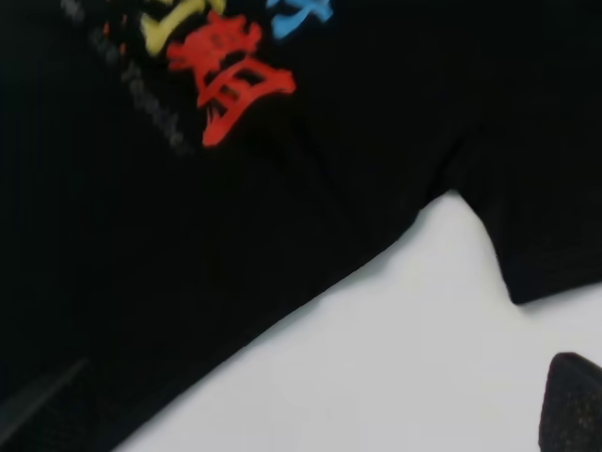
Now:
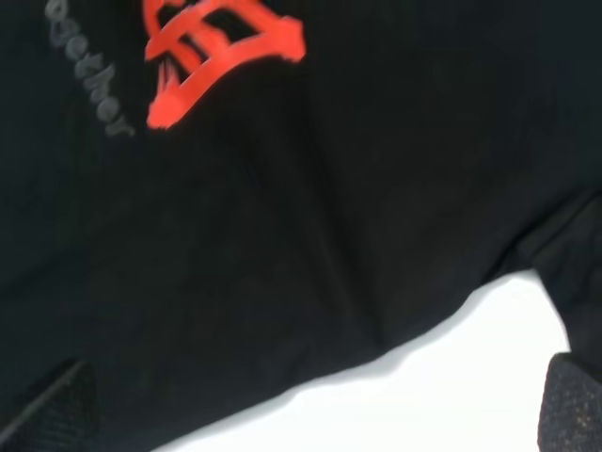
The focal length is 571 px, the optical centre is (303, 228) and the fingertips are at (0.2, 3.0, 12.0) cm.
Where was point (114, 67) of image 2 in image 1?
[177, 114]
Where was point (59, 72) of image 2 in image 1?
[140, 123]
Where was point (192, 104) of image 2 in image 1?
[229, 127]
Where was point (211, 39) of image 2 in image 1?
[238, 87]
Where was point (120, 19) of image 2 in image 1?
[180, 84]
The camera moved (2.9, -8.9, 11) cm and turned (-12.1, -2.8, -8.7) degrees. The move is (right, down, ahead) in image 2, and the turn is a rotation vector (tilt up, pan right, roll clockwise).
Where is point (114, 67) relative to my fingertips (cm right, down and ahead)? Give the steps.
Match in image 1: (177, 114)
Lens distortion: small
With the camera's turn undone = (177, 114) rotated by (12.1, 2.8, 8.7) degrees = (227, -34)
Shift in x = 227 - 114 = 113 px
Pixels from centre = 227 - 303 = -76 px
Depth = (focal length * move right - pixels from centre * move ahead) / shift = (571 * 2.9 - (-76) * 11) / 113 = (1655.9 - (-836)) / 113 = 2491.9 / 113 = 22.1 cm
Right of the camera ~ -7.2 cm
Down from the camera ~ -6.1 cm
Offset = (right, down, depth) - fingertips = (-7.2, -6.1, 22.1) - (0.2, 3.0, 12.0) = (-7.4, -9.1, 10.1) cm
If I closed now, would that point be between the fingertips? no
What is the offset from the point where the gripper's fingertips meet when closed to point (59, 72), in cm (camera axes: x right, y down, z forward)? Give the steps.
Match in image 1: (140, 123)
Lens distortion: small
With the camera's turn undone = (140, 123) rotated by (12.1, 2.8, 8.7) degrees = (188, -30)
Shift in x = 188 - 59 = 129 px
Pixels from centre = 188 - 303 = -115 px
Depth = (focal length * move right - pixels from centre * move ahead) / shift = (571 * 2.9 - (-115) * 11) / 129 = (1655.9 - (-1265)) / 129 = 2920.9 / 129 = 22.6 cm
Right of the camera ~ -9.5 cm
Down from the camera ~ -6.1 cm
Offset = (right, down, depth) - fingertips = (-9.5, -6.1, 22.6) - (0.2, 3.0, 12.0) = (-9.7, -9.1, 10.6) cm
If I closed now, would that point be between the fingertips? no
